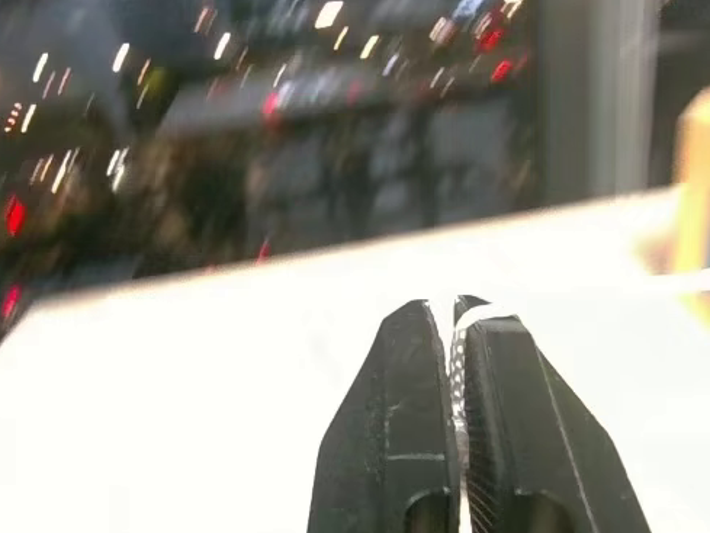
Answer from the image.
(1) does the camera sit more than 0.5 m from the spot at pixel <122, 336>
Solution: nope
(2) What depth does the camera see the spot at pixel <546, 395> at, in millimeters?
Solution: around 68 mm
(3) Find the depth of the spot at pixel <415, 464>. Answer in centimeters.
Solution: around 6.0 cm
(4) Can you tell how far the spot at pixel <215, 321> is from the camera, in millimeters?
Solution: around 425 mm
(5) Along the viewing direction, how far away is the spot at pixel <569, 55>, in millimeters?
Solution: around 853 mm
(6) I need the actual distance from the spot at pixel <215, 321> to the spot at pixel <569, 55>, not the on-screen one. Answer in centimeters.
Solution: around 70.4 cm
